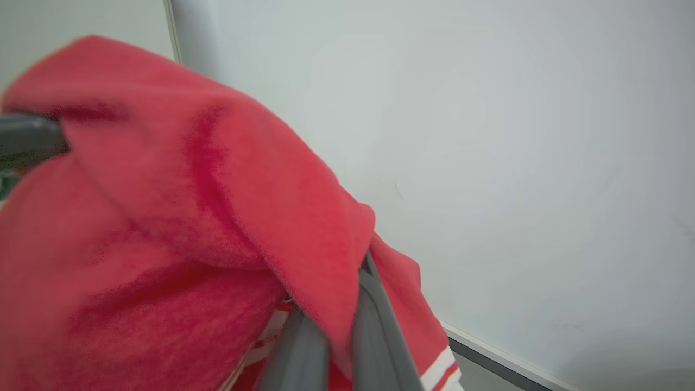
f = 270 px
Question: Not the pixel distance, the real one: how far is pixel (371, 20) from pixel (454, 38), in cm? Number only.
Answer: 14.6

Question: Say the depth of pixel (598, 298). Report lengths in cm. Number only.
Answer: 39.1

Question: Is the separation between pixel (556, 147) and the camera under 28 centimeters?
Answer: No.

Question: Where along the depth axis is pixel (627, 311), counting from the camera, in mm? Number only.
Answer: 374

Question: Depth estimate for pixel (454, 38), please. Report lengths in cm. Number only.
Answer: 38.3

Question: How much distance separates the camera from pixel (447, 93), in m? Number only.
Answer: 0.419

